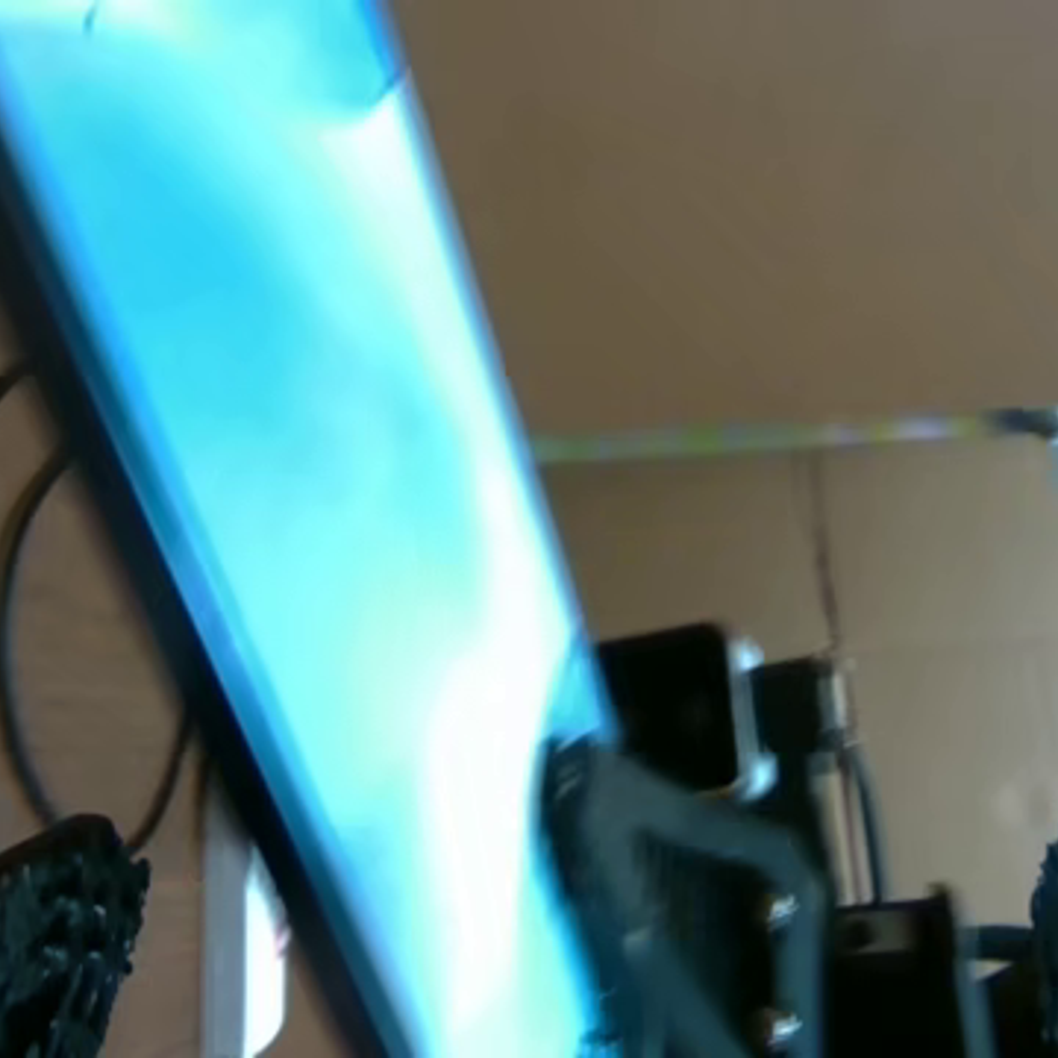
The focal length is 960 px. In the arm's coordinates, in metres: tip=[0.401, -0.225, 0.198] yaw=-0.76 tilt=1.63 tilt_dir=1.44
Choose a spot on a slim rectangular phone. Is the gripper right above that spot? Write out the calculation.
Slim rectangular phone: at (177, 142)
Going straight down, the gripper lands at: (418, 884)
Gap right in the image ≈ -0.066 m
Gap up in the image ≈ -0.024 m (measured in the arm's xy plane; from this camera angle, the point appears above the landing spot)
Image right, in the arm's axes = (cos(yaw), sin(yaw)) = (cos(-0.76), sin(-0.76)) = (0.725, -0.689)
Image up, in the arm's axes = (-sin(yaw), cos(yaw)) = (0.689, 0.725)
Move = gap right * image right + gap up * image up = -0.066 * (0.725, -0.689) + (-0.024) * (0.689, 0.725) = (-0.064, 0.028) m
Goal = tip + move = (0.401, -0.225) + (-0.064, 0.028) = (0.337, -0.197) m
Distance to move = sqrt((-0.064)^2 + 0.028^2) = 0.070 m
Lined up (within 0.02 m)? 0.070 >= 0.02, so no
